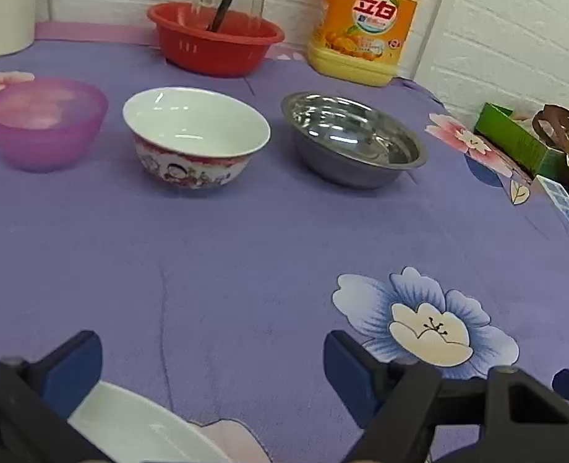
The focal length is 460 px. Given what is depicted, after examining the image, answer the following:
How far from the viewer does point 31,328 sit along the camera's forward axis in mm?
212

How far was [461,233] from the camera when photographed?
1.352ft

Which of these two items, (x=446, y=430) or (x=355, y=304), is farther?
(x=355, y=304)

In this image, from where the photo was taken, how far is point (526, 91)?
0.955 metres

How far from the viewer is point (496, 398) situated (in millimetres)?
82

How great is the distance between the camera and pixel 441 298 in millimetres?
329

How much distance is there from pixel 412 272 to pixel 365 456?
11.43 inches

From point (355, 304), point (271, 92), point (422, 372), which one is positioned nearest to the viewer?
point (422, 372)

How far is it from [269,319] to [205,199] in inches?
4.60

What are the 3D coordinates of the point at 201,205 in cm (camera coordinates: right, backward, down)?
(-6.1, -33.5, -1.9)

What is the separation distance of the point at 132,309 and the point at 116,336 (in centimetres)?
2.1

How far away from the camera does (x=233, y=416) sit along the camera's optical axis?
212 millimetres

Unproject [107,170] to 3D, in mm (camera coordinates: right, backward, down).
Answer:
(-136, -338, -48)

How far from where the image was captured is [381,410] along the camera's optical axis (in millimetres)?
80

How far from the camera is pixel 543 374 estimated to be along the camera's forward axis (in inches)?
11.49

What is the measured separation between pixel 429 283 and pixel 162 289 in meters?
0.198

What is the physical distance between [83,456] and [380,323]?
0.251 metres

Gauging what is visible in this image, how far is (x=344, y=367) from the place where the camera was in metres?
0.126

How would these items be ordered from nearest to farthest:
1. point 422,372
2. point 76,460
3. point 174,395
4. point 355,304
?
point 76,460
point 422,372
point 174,395
point 355,304

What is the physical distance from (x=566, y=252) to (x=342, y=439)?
0.380m

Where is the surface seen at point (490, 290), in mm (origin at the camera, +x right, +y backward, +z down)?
(172, -355, 49)

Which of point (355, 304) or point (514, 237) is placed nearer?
point (355, 304)

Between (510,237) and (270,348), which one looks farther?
(510,237)
